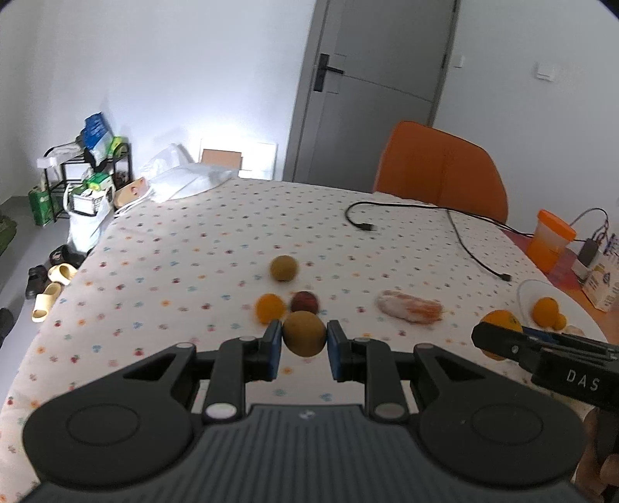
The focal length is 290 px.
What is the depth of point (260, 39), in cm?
125.2
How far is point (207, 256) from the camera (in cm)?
29.9
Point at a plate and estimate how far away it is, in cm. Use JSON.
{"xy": [532, 290], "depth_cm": 30.7}
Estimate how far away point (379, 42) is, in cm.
130.3
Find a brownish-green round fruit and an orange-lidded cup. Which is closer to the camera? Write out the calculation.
Brownish-green round fruit: at (304, 329), depth ≈ 13.6 cm
Orange-lidded cup: at (553, 235), depth ≈ 42.0 cm
Comparison: 13.6 < 42.0
Closer to the camera: brownish-green round fruit
